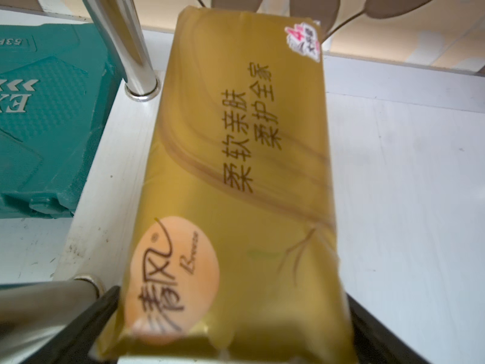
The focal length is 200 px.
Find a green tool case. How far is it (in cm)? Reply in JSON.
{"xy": [28, 84], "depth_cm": 18.2}
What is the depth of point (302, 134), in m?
0.081
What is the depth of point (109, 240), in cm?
13.4
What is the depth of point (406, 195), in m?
0.158
